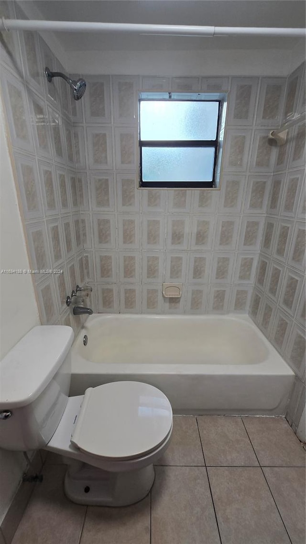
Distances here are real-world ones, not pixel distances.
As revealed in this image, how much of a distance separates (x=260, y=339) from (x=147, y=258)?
1.02m

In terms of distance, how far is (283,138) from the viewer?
1369 millimetres

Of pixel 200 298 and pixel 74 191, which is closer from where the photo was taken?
pixel 74 191

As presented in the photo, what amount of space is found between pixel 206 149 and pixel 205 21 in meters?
0.62

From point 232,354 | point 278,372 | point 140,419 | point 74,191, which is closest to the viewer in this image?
point 140,419

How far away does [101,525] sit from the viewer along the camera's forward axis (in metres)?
0.90

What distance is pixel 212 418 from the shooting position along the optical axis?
1.34m

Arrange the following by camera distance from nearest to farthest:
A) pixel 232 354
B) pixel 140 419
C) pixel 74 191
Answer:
pixel 140 419
pixel 74 191
pixel 232 354

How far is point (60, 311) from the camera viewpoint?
4.14ft

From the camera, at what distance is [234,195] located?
5.21ft

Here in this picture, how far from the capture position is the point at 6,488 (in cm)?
85

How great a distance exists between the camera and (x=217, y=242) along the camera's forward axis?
1692 mm

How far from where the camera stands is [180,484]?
40.4 inches

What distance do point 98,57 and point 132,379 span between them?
6.29 ft

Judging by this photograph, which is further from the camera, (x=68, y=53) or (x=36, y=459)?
(x=68, y=53)

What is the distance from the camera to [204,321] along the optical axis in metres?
1.84

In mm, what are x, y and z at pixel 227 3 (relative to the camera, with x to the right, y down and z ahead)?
(342, -1229, 1003)

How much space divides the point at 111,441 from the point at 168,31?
1.48 m

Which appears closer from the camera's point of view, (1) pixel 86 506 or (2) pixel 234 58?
(1) pixel 86 506

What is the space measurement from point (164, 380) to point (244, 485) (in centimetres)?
57

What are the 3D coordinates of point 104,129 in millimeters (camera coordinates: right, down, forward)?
(-320, -946, 1460)

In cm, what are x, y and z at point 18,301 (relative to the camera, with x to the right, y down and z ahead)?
(-55, 12, 90)

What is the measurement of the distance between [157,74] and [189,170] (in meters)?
0.60
